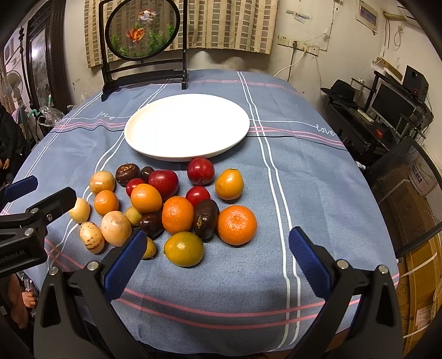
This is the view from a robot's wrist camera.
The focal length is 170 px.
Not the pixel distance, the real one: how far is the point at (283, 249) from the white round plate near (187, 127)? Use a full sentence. The white round plate near (187, 127) lies at a distance from the point at (283, 249) of about 29.3cm.
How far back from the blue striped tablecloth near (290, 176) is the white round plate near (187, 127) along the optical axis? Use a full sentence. Along the optical axis, the white round plate near (187, 127) lies beyond the blue striped tablecloth near (290, 176) by 8.4cm.
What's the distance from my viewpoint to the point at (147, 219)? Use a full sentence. The distance between the lens and the point at (147, 219) is 18.1cm.
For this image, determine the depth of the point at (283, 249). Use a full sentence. In this image, the depth of the point at (283, 249) is roughly 18.5cm.
